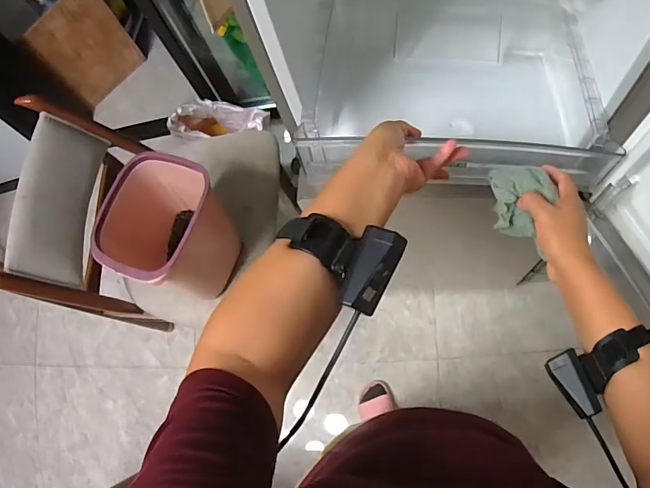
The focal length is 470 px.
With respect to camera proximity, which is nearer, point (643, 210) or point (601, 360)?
point (601, 360)

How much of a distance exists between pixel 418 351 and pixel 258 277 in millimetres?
1112

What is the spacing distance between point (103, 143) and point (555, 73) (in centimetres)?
101.2

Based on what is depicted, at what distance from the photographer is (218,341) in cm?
34.7

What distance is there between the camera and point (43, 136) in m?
0.906

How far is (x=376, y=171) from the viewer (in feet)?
1.422

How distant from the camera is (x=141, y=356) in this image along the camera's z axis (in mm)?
1585

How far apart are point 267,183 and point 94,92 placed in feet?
4.227

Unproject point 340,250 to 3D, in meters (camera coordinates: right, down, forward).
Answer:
(0.013, 0.005, 0.392)

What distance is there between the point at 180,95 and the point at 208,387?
1.908 meters

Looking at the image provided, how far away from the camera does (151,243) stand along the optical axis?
1050 mm

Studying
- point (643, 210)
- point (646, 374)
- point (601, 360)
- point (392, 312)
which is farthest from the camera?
point (392, 312)

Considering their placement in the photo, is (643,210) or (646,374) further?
(643,210)

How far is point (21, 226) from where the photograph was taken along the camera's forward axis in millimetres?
862

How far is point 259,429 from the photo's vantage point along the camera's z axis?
0.988 feet

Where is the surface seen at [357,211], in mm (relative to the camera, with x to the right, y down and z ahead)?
(28, -28, 409)

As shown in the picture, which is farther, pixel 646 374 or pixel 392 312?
pixel 392 312

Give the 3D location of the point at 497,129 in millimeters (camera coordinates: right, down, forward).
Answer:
(269, -190, 705)

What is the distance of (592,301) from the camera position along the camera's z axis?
1.289 feet

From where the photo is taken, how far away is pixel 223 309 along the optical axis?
1.196 feet

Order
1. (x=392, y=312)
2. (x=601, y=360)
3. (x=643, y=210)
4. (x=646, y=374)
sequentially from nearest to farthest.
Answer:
(x=646, y=374)
(x=601, y=360)
(x=643, y=210)
(x=392, y=312)

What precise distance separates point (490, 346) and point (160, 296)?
978mm

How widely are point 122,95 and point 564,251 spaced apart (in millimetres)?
2032
